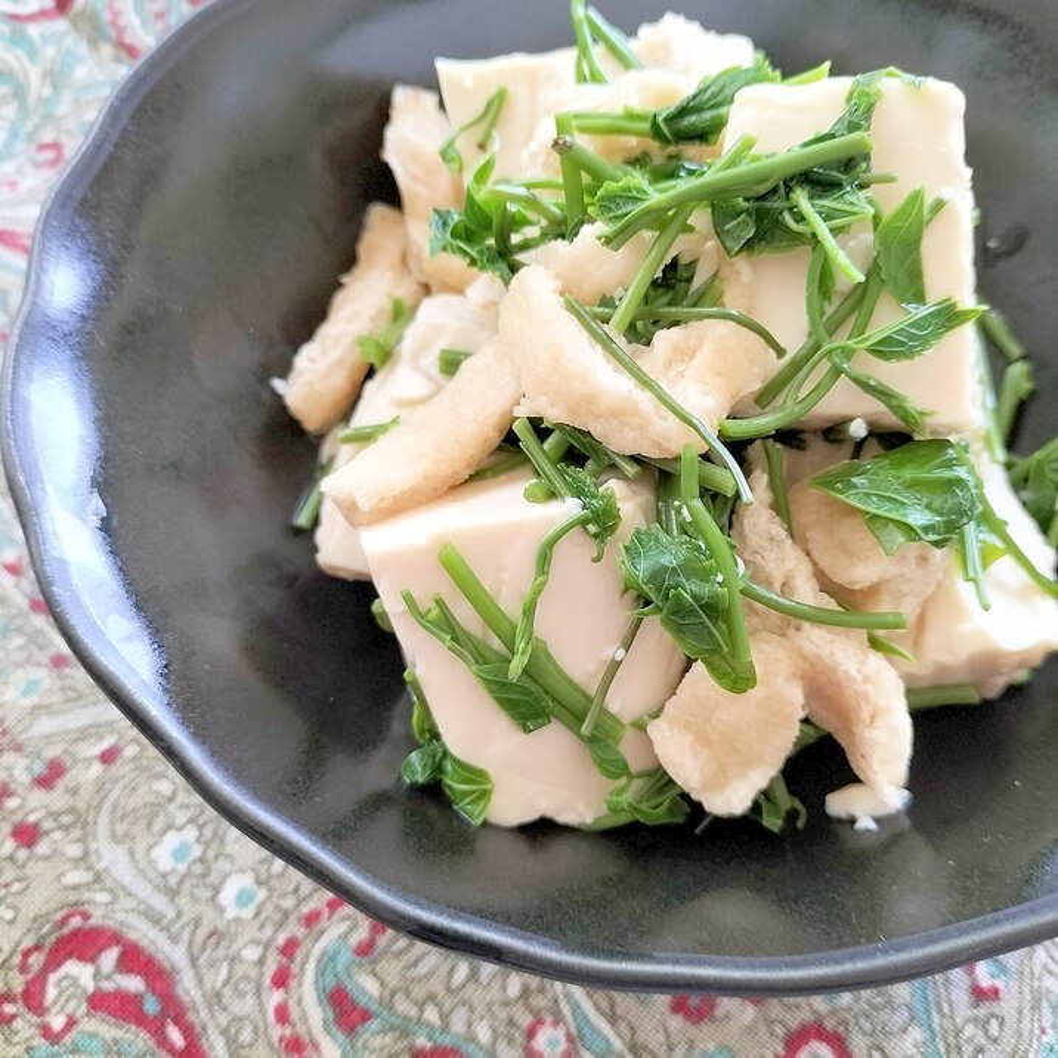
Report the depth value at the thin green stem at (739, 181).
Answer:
21.7 centimetres
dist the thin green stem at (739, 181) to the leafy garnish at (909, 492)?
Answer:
4.9 centimetres
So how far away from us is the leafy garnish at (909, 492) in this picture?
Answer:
22.4 centimetres
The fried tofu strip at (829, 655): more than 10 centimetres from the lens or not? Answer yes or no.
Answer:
yes
